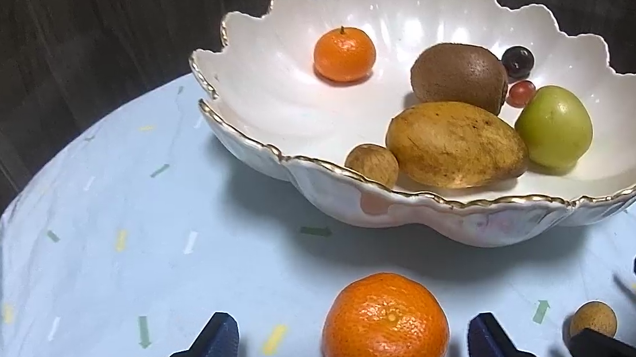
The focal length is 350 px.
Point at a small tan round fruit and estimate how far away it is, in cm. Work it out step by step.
Position in the image: (371, 161)
Edge pixels: (350, 152), (398, 172)
Size in pixels = sqrt((398 - 350)^2 + (172 - 152)^2) = 52 px
Real size: about 2.4 cm
Depth = focal length * real size / size in pixels = 350 * 2.4 / 52 = 16.2 cm
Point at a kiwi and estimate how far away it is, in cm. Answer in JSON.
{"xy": [460, 73], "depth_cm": 17.8}
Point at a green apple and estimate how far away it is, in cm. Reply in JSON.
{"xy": [555, 127], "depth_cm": 15.9}
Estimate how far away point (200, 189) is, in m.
0.193
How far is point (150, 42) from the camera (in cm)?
37.8
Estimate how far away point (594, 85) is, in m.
0.196
